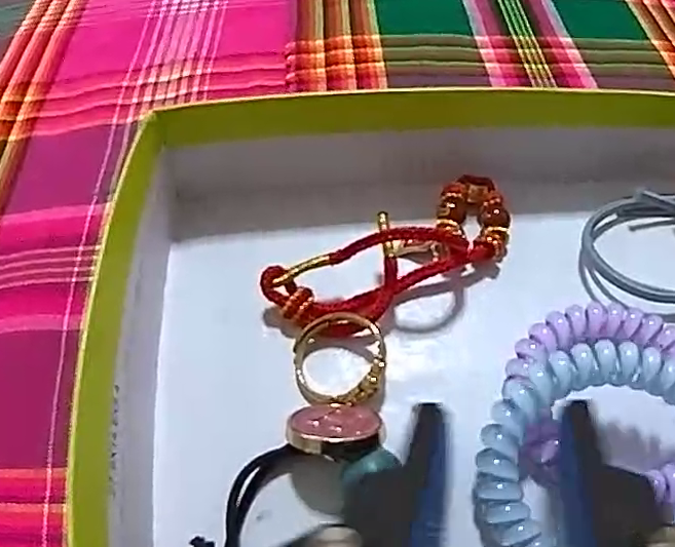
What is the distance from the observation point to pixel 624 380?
0.417 feet

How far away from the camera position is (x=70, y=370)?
0.150 meters

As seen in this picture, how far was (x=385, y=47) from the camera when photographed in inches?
8.55

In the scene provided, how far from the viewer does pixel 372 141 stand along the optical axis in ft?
0.534

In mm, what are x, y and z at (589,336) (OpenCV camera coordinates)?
(56, 14, 133)

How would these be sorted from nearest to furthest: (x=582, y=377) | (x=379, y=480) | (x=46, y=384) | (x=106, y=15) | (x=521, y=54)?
1. (x=379, y=480)
2. (x=582, y=377)
3. (x=46, y=384)
4. (x=521, y=54)
5. (x=106, y=15)

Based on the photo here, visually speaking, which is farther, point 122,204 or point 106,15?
point 106,15

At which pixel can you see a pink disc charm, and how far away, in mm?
(334, 427), 126 mm

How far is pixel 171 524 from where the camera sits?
0.126 meters

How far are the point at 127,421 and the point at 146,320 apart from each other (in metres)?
0.027

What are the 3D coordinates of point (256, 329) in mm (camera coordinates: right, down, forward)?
(-20, 14, 153)

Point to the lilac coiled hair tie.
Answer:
(611, 327)

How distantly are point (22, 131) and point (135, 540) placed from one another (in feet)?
0.483

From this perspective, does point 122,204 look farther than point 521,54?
No

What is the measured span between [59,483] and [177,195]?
0.080 meters

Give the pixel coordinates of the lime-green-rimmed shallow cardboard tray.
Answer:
[118, 291]

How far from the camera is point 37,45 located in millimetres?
228

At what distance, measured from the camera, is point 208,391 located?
144mm

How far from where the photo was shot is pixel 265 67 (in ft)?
0.697

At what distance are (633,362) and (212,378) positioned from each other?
96 mm
